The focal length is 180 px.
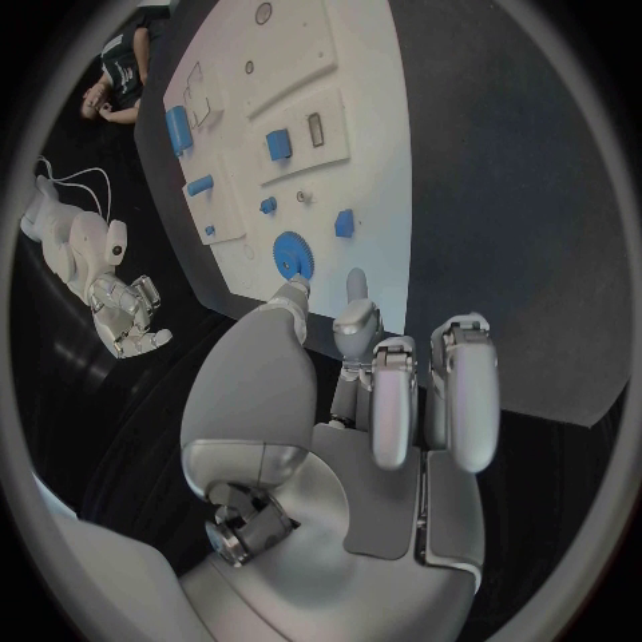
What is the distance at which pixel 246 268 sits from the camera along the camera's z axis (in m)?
0.304

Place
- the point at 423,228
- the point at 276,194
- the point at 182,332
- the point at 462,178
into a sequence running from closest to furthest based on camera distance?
the point at 462,178
the point at 423,228
the point at 276,194
the point at 182,332

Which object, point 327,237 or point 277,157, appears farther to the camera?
point 327,237

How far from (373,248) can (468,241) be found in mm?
93

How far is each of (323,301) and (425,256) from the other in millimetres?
140

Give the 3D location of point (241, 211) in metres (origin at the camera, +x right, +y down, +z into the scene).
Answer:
(-0.123, -0.129, 0.234)

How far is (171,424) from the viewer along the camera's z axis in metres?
0.515

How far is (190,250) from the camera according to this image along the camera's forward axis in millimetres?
398

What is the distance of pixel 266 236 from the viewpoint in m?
0.240

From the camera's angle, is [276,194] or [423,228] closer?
[423,228]

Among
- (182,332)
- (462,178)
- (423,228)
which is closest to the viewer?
(462,178)

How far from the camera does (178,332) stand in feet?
2.541

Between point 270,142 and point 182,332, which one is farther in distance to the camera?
point 182,332

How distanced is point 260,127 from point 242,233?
13.3 cm

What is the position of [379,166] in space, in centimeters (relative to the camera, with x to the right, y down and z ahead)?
(4.6, -10.7, 13.1)

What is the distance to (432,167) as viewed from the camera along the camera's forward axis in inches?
4.41

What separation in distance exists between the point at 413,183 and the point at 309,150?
0.097m

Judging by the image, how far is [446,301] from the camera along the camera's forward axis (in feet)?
0.543

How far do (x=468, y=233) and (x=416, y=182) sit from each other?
58 millimetres

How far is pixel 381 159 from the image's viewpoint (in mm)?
127

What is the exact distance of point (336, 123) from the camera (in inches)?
4.71

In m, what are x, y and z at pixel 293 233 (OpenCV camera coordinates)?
(-0.038, -0.087, 0.212)

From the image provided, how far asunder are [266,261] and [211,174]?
0.140m
